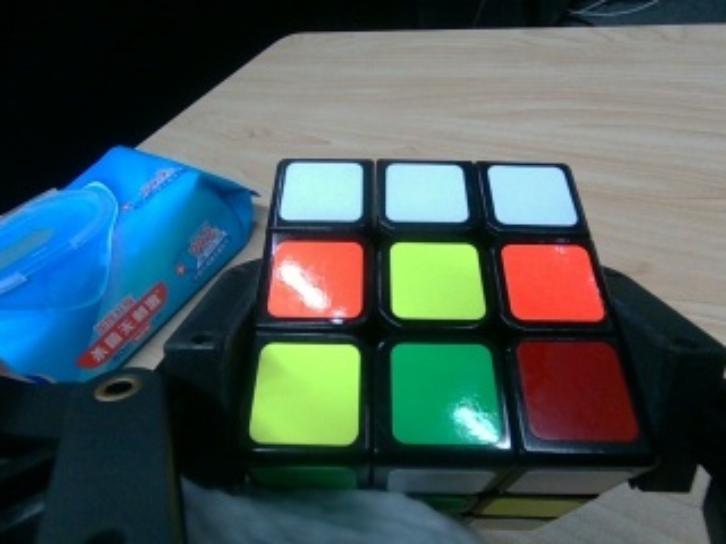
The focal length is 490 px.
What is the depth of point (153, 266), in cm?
27.9
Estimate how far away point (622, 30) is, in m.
0.39
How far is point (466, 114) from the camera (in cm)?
37.0
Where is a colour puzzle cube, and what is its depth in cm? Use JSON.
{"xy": [441, 391], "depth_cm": 7.7}
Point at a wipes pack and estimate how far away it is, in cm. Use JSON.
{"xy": [91, 264], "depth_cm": 26.3}
